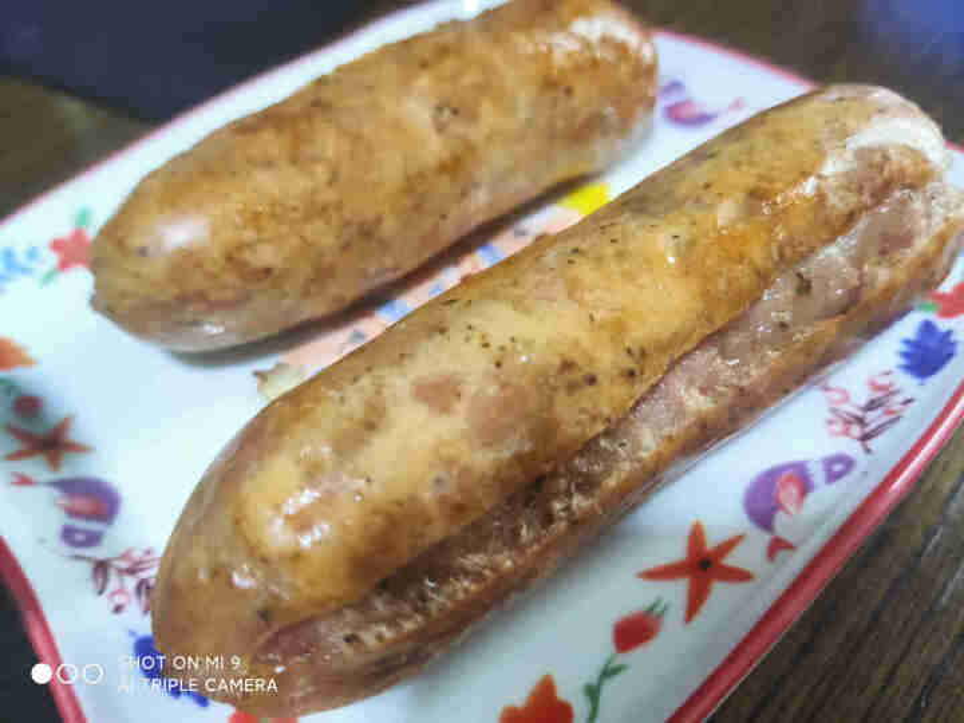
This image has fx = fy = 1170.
Is the breadth of the sausage with split skin near x=518, y=396 smaller than 7 cm? Write 1 for yes and 0 for no.

1

